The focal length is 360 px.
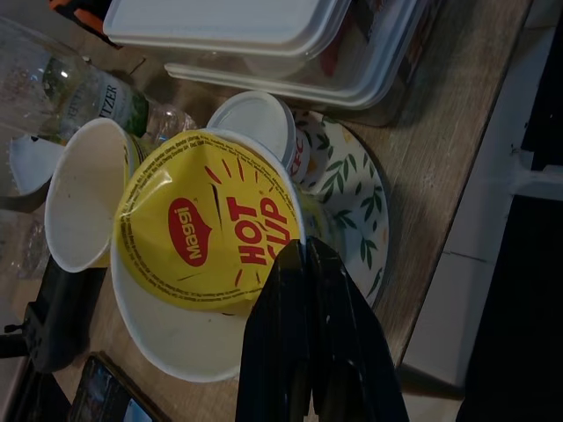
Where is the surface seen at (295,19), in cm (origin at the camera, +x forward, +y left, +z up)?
(17.3, -0.4, 9.1)

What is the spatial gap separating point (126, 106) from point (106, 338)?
0.891 feet

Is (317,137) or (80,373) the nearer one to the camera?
(317,137)

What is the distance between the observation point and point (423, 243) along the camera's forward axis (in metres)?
0.234

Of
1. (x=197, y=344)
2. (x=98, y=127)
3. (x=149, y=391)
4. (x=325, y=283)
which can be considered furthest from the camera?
(x=149, y=391)

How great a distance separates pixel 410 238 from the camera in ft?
0.784

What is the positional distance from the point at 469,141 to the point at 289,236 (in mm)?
157

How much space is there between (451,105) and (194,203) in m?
0.189

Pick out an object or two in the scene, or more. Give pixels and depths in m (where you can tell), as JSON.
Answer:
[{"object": "leaf-patterned plate", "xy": [356, 206], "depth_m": 0.254}, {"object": "small white lidded tub", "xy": [257, 123], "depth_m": 0.266}, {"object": "empty paper cup", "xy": [87, 193]}]

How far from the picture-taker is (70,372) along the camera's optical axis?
1.450 ft

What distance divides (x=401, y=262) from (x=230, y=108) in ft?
0.560

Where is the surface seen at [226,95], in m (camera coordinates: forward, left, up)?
(0.340, 0.057, 0.107)

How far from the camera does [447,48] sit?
25.4 cm

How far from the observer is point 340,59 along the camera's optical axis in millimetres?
202

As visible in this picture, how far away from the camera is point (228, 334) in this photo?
145 mm

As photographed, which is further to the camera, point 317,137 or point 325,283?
point 317,137

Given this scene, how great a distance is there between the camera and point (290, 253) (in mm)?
96

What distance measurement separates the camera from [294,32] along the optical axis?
172mm
